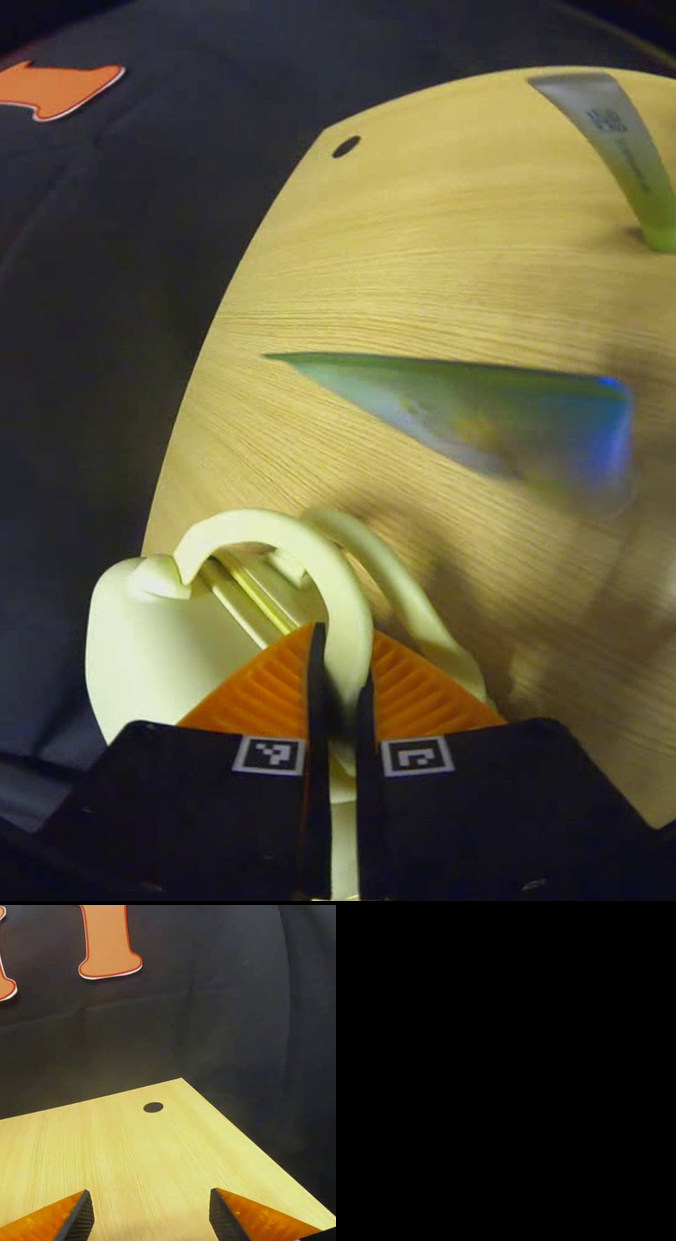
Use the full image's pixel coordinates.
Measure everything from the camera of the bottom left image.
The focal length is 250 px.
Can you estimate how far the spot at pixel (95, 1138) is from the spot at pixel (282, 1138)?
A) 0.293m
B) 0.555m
B
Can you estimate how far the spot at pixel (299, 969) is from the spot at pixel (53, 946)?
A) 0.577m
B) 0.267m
A
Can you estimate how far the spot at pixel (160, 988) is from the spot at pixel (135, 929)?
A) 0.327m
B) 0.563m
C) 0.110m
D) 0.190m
D
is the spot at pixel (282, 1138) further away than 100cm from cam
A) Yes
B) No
B
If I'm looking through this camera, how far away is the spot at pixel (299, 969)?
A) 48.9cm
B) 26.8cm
A
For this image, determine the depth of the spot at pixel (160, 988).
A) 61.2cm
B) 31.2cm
A
